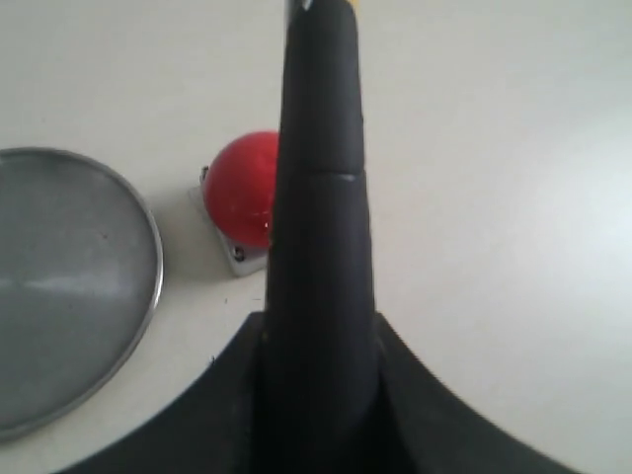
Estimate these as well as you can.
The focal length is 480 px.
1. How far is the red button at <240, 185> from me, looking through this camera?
326 mm
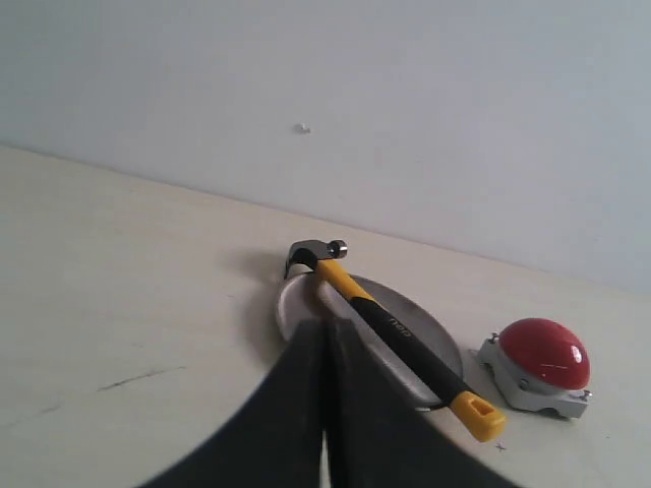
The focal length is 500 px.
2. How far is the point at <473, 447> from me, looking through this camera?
429 mm
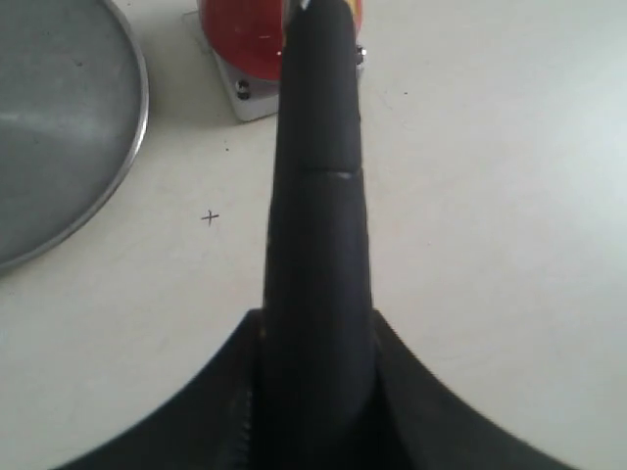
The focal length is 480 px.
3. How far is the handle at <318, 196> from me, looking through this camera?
90 mm
